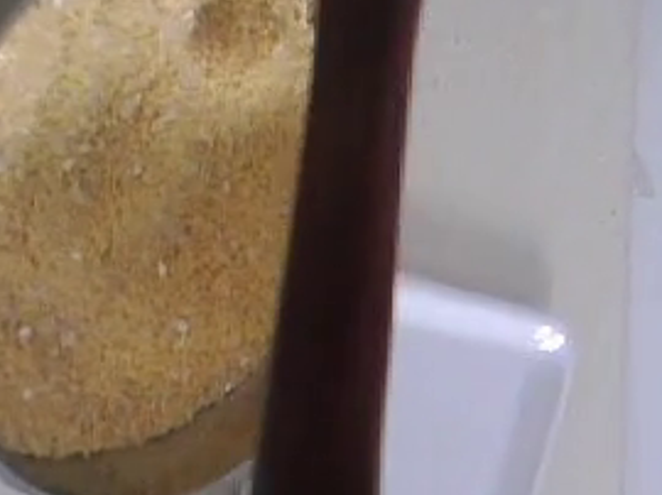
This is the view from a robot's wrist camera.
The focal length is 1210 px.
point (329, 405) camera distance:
106 millimetres
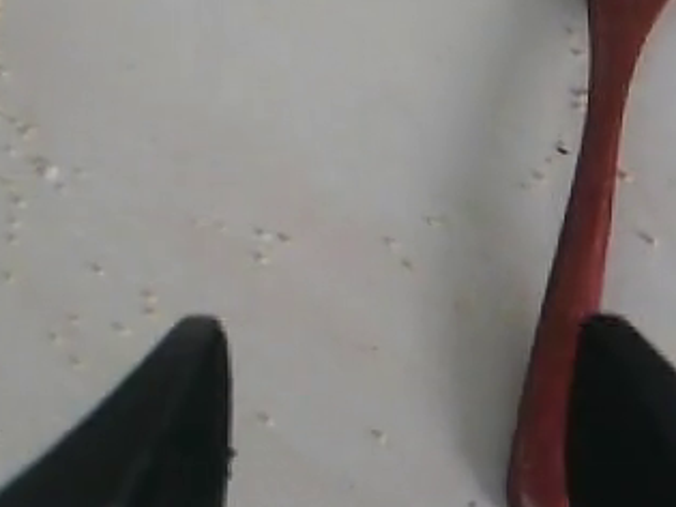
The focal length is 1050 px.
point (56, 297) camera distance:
264 millimetres
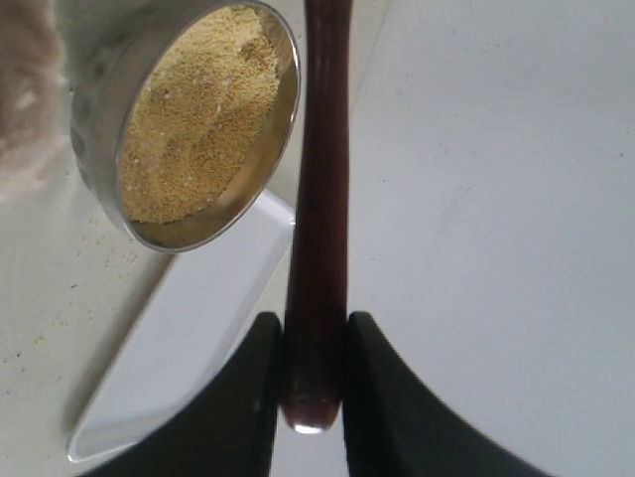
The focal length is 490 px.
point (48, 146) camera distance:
250 millimetres
